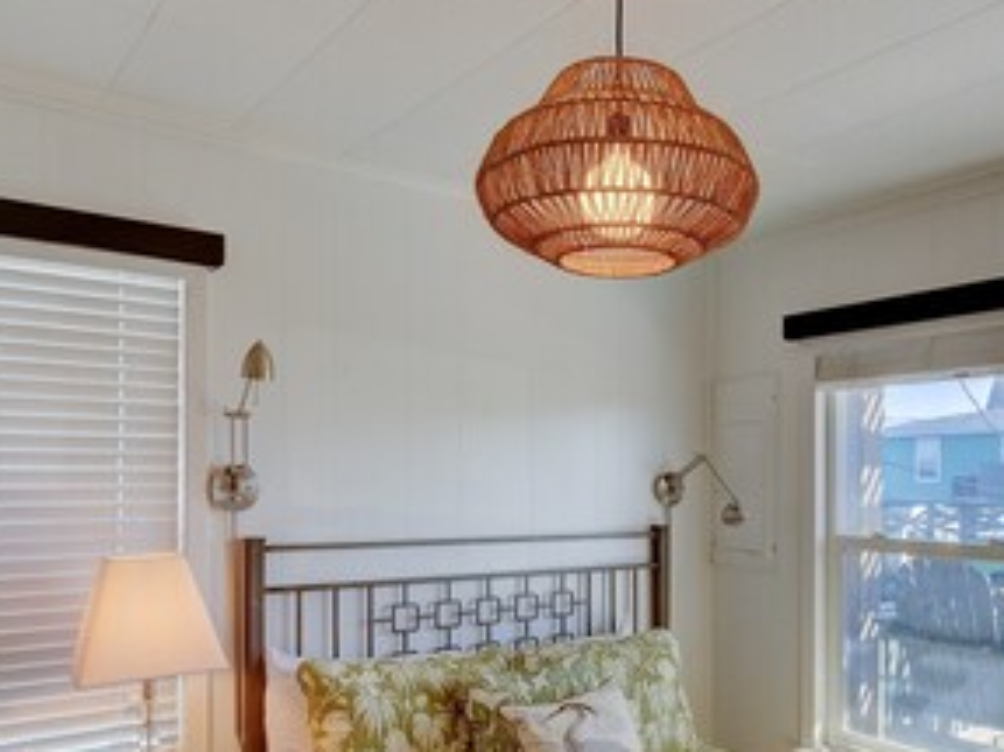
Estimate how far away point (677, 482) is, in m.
3.79
